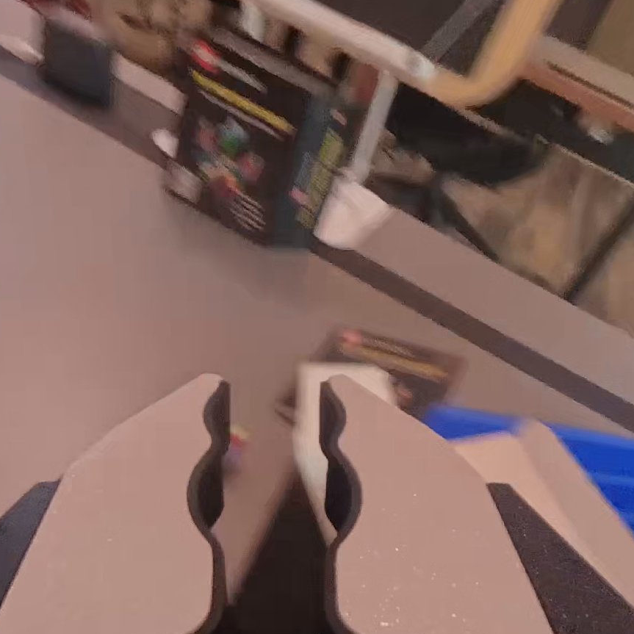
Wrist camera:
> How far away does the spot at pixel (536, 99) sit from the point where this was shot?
~1.773 m
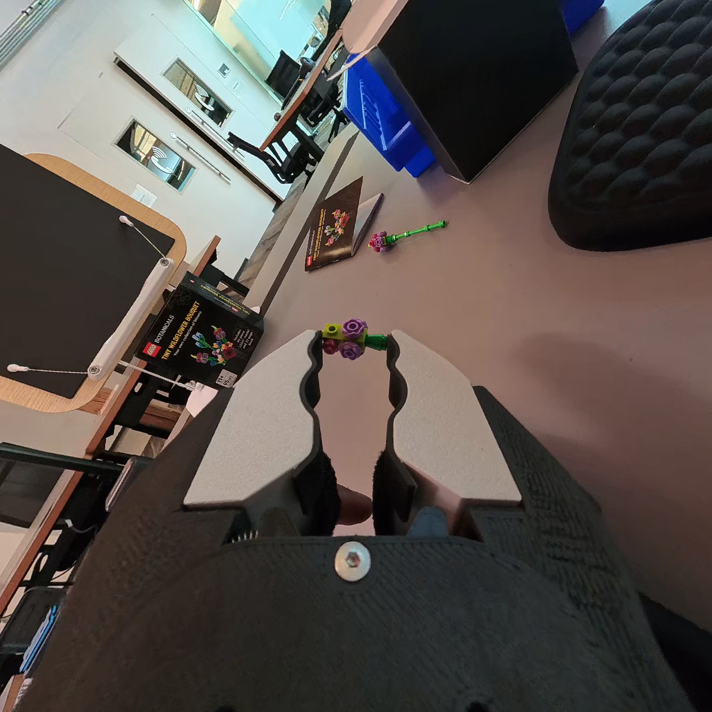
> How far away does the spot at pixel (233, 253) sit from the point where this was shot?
~4.566 m
